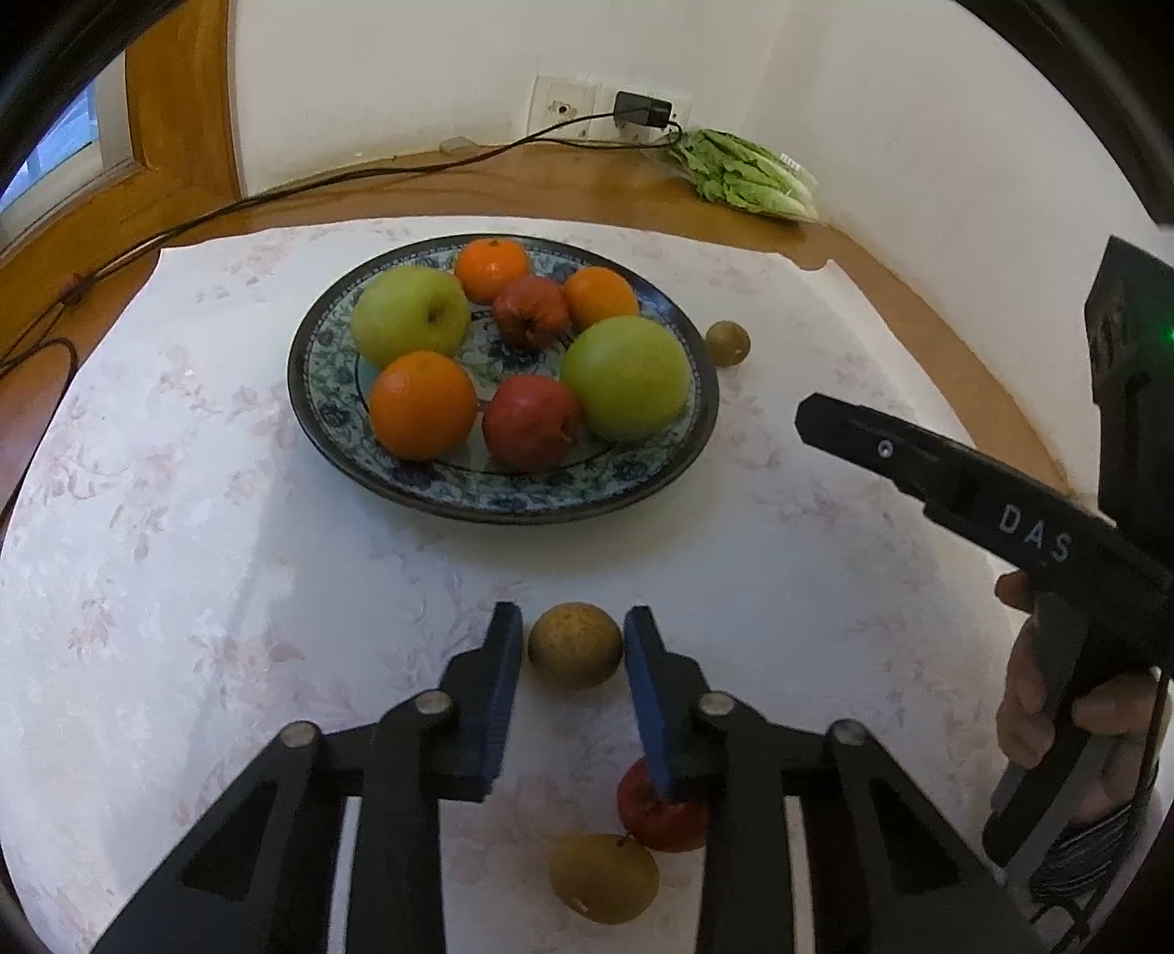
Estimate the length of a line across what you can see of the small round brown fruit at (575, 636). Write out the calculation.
Physical span ≈ 2.3 cm
Opposite edges: (575, 602), (575, 689)
Span in the image = 689 − 602 = 87 px
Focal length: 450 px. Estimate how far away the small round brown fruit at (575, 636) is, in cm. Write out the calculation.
Depth = focal length × physical span ÷ span in the image = 450 × 2.3 ÷ 87 = 11.9 cm
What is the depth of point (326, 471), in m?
0.142
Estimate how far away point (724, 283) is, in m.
0.270
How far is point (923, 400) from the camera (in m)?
0.250
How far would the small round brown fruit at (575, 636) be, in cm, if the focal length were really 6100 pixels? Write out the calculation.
Depth = focal length × physical span ÷ span in the image = 6100 × 2.3 ÷ 87 = 161.3 cm
